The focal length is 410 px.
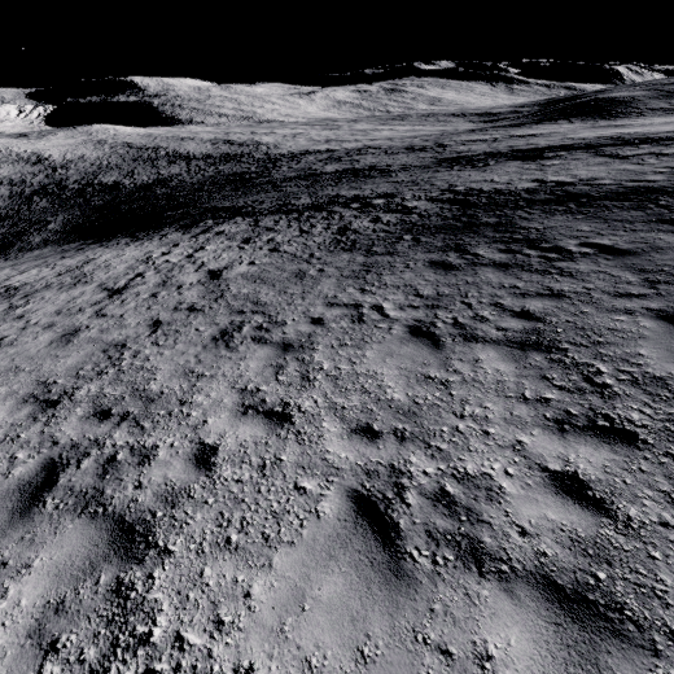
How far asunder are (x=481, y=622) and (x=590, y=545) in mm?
1180

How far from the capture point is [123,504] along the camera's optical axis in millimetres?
4798

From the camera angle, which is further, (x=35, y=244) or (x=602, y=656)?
(x=35, y=244)

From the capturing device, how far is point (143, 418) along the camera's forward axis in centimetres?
639

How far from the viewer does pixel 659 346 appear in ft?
19.0

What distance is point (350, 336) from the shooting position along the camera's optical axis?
312 inches

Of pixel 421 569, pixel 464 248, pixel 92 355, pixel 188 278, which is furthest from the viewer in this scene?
pixel 188 278

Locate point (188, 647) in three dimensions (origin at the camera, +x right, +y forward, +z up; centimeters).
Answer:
(-109, 332, -230)

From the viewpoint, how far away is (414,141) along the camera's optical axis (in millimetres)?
61605

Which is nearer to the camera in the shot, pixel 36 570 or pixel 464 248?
pixel 36 570

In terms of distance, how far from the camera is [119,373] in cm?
793

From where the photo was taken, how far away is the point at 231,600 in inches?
141

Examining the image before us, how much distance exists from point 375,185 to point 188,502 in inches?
1116

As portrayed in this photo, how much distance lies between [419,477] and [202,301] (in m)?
8.68

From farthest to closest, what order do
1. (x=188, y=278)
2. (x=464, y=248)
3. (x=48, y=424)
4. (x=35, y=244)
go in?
(x=35, y=244) > (x=188, y=278) > (x=464, y=248) > (x=48, y=424)

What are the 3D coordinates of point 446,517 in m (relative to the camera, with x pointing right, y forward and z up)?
(1.05, 3.96, -1.70)

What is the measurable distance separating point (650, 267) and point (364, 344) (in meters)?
6.32

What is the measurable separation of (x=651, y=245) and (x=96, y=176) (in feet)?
286

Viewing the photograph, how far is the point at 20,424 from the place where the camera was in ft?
22.2

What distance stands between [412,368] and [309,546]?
3.25 m

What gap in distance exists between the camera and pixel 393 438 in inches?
200

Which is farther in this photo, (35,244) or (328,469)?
(35,244)

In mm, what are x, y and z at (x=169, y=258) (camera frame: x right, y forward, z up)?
(-7120, 18135, 3413)
